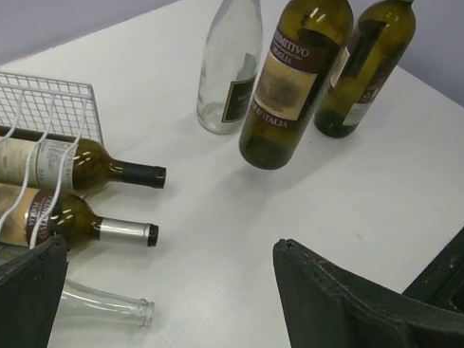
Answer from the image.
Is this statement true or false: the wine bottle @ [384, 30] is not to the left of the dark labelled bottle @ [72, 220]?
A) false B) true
B
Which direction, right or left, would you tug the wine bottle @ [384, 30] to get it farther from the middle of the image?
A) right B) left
A
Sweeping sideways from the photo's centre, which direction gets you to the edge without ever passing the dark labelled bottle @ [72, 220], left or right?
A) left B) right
B
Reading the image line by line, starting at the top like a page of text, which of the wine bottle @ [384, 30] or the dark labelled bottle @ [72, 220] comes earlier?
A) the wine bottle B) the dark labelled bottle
A
